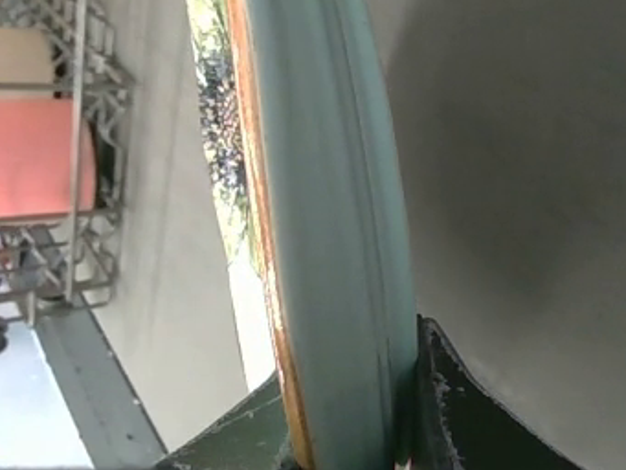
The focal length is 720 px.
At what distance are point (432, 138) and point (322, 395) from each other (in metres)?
0.165

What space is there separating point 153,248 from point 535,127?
30.5 centimetres

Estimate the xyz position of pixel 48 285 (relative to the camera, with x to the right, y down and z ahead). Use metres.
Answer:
(-0.185, 0.036, 0.530)

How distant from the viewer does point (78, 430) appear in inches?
24.99

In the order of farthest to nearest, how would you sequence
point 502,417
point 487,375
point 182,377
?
point 182,377 > point 487,375 > point 502,417

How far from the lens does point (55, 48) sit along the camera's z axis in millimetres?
574

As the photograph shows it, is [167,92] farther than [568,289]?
Yes

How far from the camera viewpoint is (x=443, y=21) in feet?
0.727

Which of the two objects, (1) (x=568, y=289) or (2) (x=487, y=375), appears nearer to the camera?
(1) (x=568, y=289)

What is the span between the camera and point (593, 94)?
0.178 m

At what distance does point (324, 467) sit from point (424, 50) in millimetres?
170

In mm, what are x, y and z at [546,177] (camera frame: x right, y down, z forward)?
(64, -16, 193)

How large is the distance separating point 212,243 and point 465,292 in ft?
0.613

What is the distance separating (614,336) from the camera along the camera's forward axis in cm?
18.0

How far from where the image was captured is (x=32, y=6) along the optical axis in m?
0.621

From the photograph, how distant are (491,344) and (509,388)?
1.4 centimetres

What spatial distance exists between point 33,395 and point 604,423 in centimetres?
70.9

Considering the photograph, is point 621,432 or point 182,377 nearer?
point 621,432

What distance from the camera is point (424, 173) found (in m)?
0.236

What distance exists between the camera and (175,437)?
45.6 centimetres

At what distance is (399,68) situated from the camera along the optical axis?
24.1 cm

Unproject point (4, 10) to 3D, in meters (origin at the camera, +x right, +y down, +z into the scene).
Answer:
(-0.279, -0.205, 0.688)

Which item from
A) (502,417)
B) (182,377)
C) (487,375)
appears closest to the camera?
(502,417)
